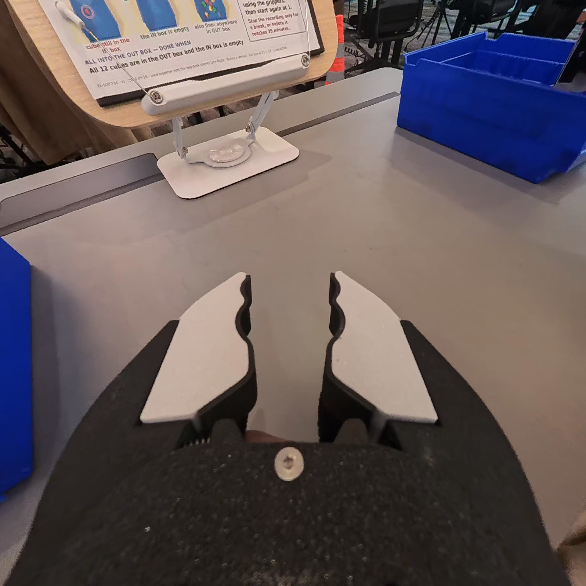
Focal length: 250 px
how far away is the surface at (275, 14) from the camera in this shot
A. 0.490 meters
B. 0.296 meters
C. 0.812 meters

B. 0.296 meters

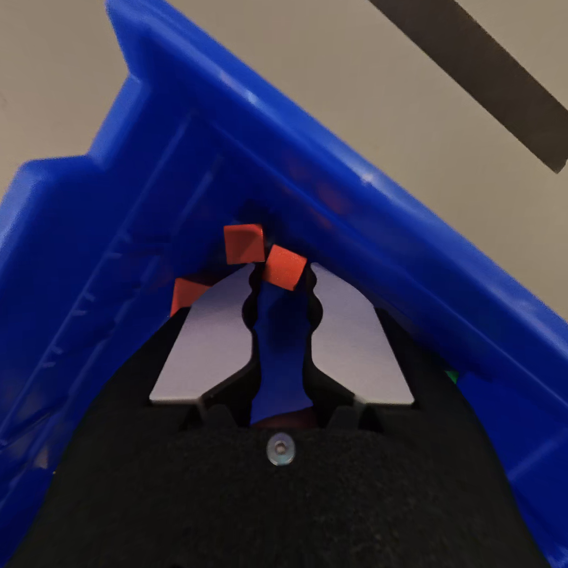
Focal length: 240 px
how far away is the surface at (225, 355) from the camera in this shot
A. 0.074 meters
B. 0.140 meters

A. 0.074 meters

